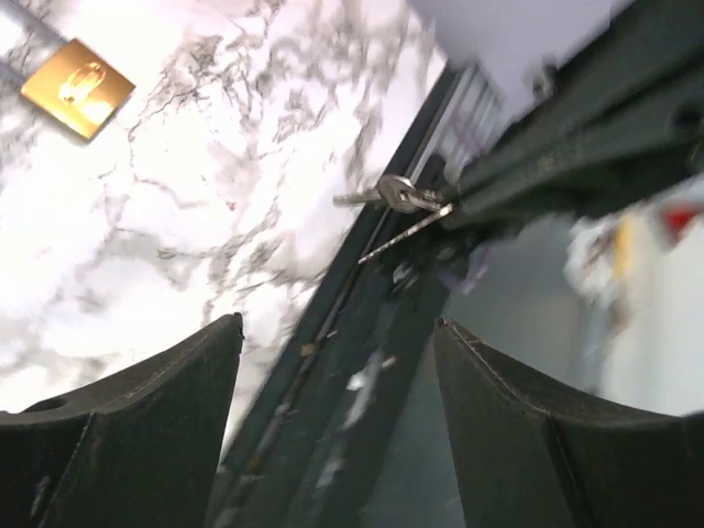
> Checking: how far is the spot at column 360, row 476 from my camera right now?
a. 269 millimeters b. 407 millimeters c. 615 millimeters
b.
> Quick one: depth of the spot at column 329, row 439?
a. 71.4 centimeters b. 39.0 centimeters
b.
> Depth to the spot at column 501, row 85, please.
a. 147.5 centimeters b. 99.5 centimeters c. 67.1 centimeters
c.
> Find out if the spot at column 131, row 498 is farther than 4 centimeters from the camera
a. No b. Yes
b.
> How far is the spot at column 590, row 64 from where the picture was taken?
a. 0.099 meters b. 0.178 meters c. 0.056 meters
b.
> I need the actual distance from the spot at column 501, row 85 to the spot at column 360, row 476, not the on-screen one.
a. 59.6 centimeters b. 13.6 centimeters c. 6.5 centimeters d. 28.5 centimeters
a.
